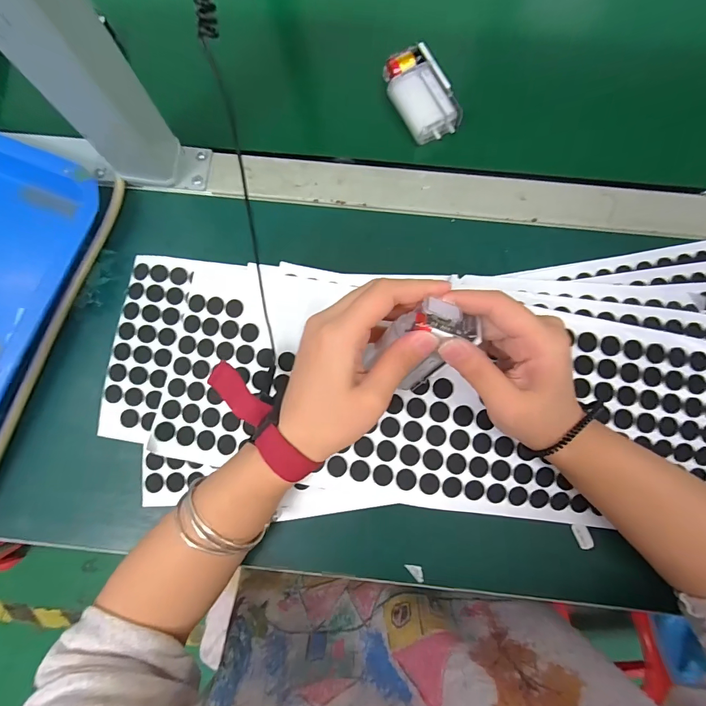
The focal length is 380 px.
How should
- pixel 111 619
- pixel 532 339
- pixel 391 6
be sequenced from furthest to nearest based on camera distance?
pixel 391 6
pixel 111 619
pixel 532 339

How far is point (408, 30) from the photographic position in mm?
730

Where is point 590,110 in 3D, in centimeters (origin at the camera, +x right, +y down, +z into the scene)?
(44.7, -45.8, 71.2)

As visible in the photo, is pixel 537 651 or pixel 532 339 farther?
pixel 537 651

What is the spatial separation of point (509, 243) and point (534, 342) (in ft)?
0.517

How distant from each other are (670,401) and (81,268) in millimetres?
470

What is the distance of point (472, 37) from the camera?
2.385 feet

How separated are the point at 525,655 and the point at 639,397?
19.6cm

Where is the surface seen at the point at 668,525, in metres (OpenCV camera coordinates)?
(0.202, 0.111, 0.242)

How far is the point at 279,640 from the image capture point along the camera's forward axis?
29.8cm

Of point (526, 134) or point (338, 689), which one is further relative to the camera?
point (526, 134)

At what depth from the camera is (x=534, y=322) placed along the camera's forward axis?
204 mm

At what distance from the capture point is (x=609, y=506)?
262 millimetres

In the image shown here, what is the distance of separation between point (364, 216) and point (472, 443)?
0.205 metres

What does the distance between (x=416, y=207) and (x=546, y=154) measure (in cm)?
67.5

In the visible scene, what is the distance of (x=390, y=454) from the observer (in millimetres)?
272

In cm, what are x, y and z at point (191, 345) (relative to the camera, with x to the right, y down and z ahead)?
(-12.8, -0.6, 29.9)

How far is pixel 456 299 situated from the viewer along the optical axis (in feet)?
0.701

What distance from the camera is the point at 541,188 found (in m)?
0.324

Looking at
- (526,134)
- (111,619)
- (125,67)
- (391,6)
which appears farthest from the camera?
(526,134)

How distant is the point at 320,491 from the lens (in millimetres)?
280

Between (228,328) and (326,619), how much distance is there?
0.258 meters

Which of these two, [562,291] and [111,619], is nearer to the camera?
[111,619]
